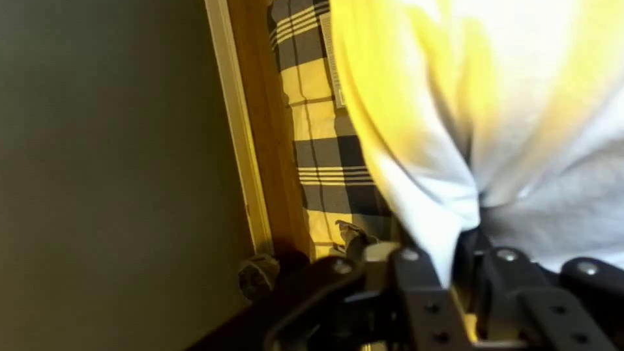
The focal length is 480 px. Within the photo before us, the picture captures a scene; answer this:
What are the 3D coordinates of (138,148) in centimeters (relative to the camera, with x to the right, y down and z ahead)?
(-72.9, -11.4, 207.1)

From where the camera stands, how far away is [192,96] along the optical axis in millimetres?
2241

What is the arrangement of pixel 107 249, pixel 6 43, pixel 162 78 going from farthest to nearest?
pixel 162 78 > pixel 107 249 > pixel 6 43

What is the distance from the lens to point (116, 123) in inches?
79.34

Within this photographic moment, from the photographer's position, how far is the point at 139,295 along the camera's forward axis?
2.053 m

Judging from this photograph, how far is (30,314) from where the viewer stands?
1.804 meters

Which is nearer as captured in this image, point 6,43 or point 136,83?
point 6,43

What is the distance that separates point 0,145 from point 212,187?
2.750 feet

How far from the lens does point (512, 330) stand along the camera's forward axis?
10.6cm

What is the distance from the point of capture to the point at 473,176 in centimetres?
14.3

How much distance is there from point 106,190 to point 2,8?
28.98 inches

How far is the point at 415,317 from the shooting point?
0.093m

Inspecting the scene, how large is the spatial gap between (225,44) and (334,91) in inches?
62.03

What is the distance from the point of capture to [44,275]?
1.837m

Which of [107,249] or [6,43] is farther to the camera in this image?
[107,249]

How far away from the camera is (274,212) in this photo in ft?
8.176

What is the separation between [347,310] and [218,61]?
2.342 m

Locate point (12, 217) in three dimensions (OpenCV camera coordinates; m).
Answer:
(-1.071, 0.154, 1.785)

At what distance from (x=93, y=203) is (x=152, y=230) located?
0.263 meters

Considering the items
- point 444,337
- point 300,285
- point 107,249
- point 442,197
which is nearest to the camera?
point 444,337

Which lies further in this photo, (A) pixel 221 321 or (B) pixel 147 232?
(A) pixel 221 321

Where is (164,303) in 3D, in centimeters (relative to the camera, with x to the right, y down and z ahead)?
(-64.0, 56.2, 211.7)

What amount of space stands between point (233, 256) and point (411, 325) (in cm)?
233.3
